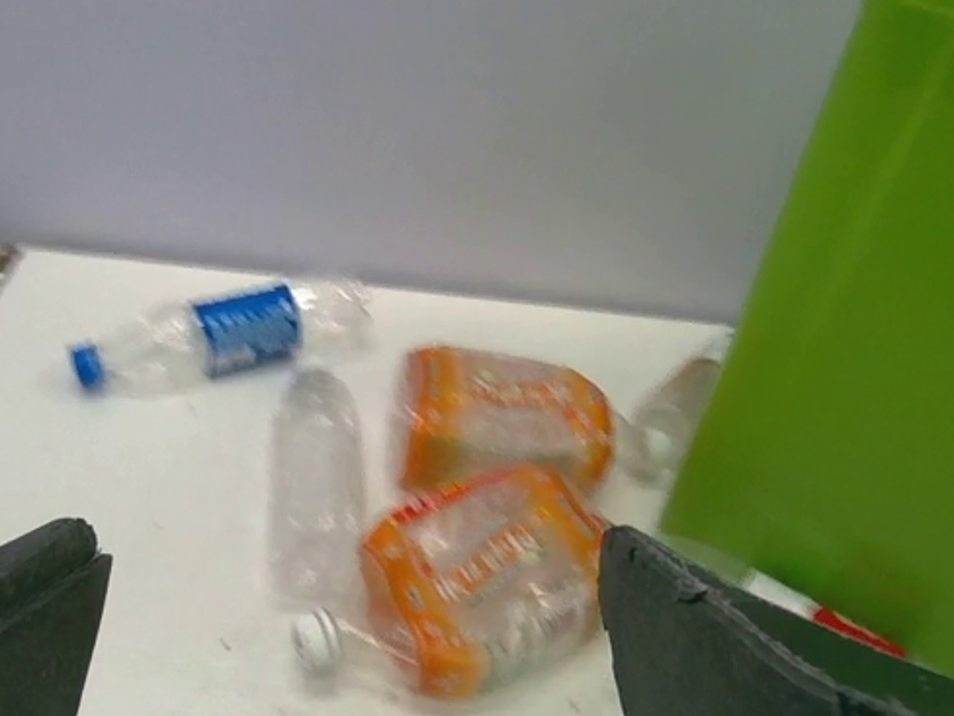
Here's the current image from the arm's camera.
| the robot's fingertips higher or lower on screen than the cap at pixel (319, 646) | higher |
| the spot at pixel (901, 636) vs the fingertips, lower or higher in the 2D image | lower |
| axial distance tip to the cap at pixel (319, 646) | 5in |
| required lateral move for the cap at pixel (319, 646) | left |
